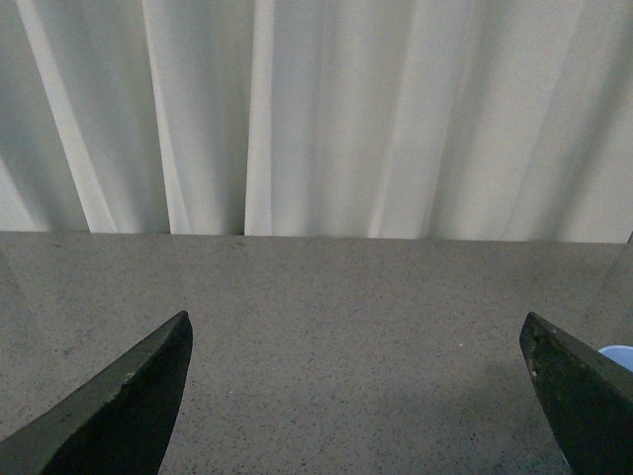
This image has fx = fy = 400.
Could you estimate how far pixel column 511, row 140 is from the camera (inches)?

21.8 inches.

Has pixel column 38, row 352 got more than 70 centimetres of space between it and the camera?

No.

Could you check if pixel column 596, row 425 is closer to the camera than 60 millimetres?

No.

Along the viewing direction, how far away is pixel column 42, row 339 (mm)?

444 millimetres.

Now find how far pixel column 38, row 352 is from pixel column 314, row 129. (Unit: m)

0.436 metres.

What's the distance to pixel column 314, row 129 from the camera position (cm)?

56.6 centimetres.

